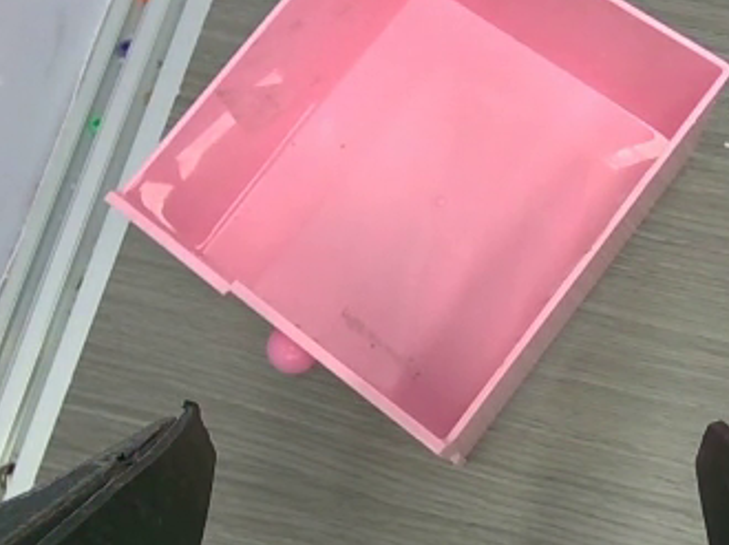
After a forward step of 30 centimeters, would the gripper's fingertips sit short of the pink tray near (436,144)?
Nope.

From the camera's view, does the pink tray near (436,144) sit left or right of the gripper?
Left.

